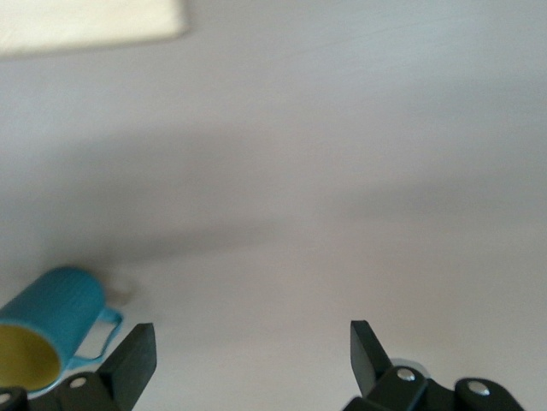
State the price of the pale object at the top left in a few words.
Can't tell from the photo.

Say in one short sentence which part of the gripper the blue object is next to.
The blue mug is next to the left gripper finger.

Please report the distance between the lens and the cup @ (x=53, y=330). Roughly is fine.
I'd say 29 cm.

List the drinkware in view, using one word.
Mug

